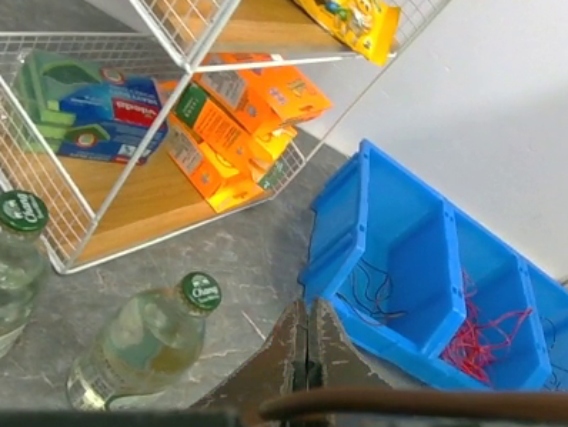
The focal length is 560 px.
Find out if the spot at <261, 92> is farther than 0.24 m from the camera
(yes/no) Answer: yes
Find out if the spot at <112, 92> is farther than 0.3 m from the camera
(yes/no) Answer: yes
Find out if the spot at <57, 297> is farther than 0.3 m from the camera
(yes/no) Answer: yes
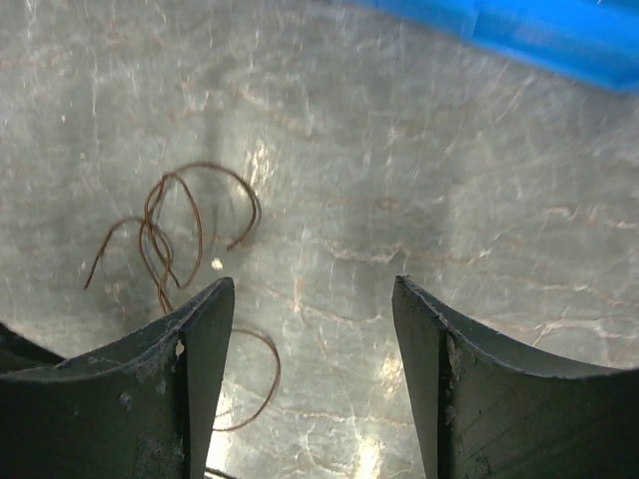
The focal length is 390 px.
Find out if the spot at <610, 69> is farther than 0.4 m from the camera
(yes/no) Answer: no
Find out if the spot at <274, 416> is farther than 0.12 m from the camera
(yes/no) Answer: yes
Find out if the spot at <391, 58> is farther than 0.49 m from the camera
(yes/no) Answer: no
